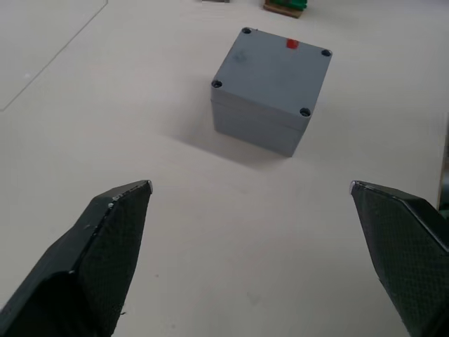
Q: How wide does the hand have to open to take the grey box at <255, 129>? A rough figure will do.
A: 7 centimetres
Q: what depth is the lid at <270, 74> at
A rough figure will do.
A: 20 centimetres
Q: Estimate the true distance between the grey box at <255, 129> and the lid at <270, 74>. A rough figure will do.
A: 4 centimetres
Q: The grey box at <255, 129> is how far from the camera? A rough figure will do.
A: 22 centimetres
